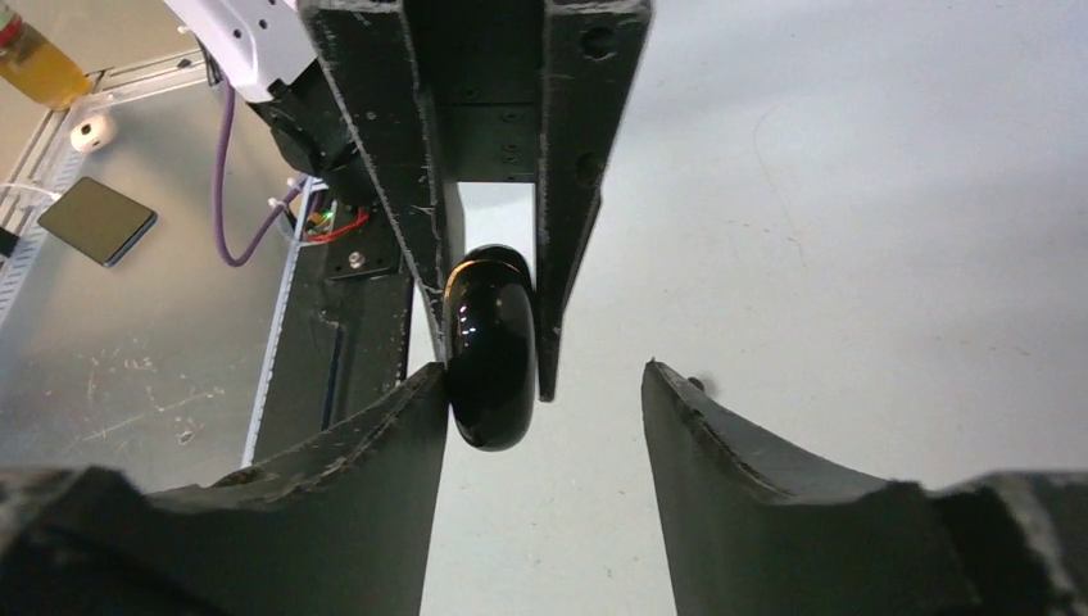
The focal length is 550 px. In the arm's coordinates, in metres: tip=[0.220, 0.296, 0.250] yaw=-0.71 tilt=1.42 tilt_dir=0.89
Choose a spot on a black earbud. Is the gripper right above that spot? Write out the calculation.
Black earbud: at (489, 288)
Going straight down, the gripper lands at: (546, 373)
Offset right in the image ≈ -0.010 m
Offset up in the image ≈ 0.014 m
Image right, in the arm's axes = (cos(yaw), sin(yaw)) = (cos(-0.71), sin(-0.71)) = (0.758, -0.652)
Image up, in the arm's axes = (-sin(yaw), cos(yaw)) = (0.652, 0.758)
Move = offset right × image right + offset up × image up = -0.010 × (0.758, -0.652) + 0.014 × (0.652, 0.758) = (0.002, 0.017) m
Target = tip + move = (0.220, 0.296) + (0.002, 0.017) = (0.222, 0.313) m
Distance to move = √(0.002² + 0.017²) = 0.017 m
Lined up (within 0.02 m)? 0.017 < 0.02, so yes
